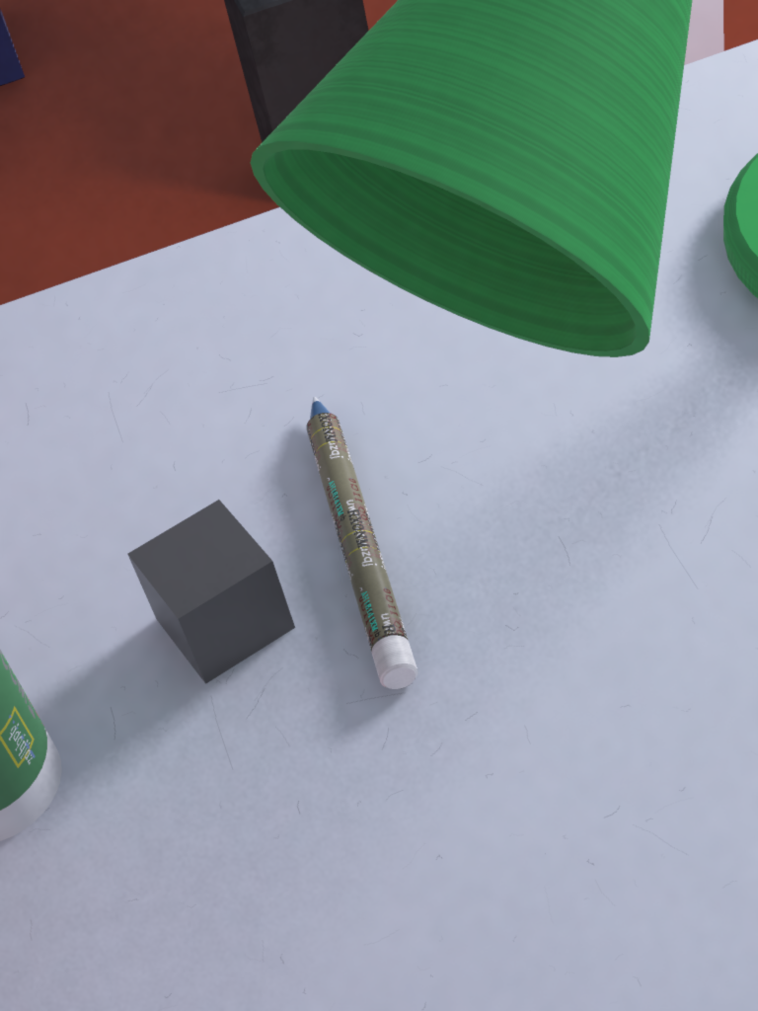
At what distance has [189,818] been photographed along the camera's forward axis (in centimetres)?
51.0

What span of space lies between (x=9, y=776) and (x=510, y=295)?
9.09 inches

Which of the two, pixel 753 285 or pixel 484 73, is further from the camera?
pixel 753 285

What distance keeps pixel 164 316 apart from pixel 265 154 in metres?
0.352

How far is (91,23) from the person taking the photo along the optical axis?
2695 mm

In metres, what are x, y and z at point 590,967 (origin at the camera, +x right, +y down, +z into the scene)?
(0.060, 0.131, 0.454)

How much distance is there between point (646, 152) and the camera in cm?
32.3

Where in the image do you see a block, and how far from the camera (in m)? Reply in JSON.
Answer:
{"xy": [212, 590], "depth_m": 0.523}

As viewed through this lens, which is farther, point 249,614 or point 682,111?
point 682,111

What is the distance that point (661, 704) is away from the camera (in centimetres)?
50.9

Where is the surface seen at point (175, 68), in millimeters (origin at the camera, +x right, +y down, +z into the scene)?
(-326, -699, 2557)

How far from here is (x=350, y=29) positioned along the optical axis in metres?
2.104

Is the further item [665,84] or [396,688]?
[396,688]

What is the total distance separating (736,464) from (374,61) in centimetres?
29.1

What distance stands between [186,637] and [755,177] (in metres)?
0.303

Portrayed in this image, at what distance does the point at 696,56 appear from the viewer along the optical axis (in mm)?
1864

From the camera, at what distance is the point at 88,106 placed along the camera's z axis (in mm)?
2526

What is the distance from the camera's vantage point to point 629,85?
0.320 meters
